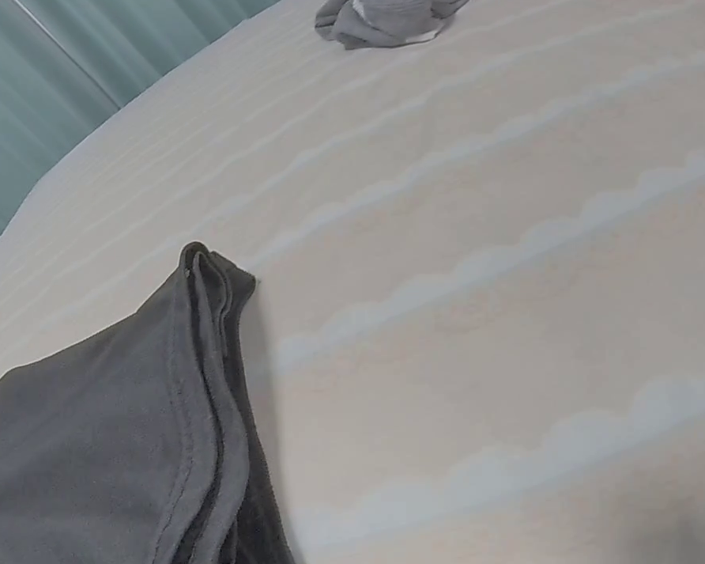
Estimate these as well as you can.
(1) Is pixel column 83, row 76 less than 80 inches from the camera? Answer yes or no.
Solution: Yes
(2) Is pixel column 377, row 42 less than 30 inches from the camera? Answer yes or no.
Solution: Yes
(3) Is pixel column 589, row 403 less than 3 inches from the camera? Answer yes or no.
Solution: No
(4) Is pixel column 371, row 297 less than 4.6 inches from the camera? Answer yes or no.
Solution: No
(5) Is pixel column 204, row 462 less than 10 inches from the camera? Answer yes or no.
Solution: Yes
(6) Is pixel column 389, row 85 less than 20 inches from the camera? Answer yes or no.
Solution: Yes
